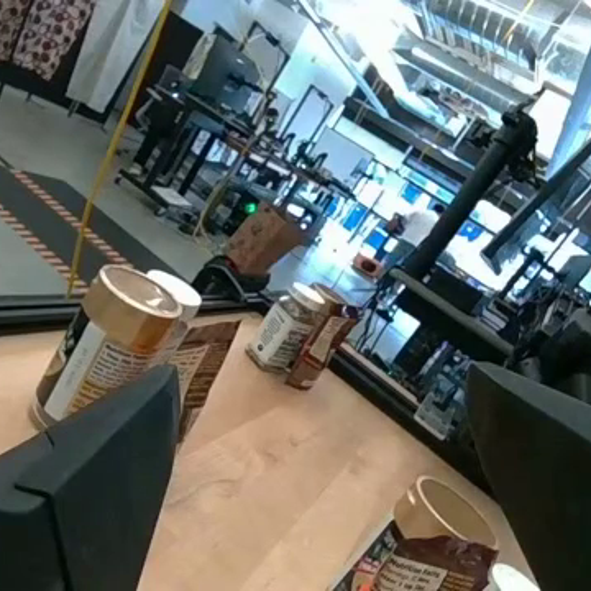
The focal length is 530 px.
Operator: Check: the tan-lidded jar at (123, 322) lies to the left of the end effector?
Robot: Yes.
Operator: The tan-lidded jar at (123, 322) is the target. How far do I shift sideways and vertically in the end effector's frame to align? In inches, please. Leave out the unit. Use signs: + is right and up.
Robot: [-3.8, -2.5]
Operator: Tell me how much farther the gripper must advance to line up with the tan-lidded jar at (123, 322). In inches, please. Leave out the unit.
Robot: 7.6
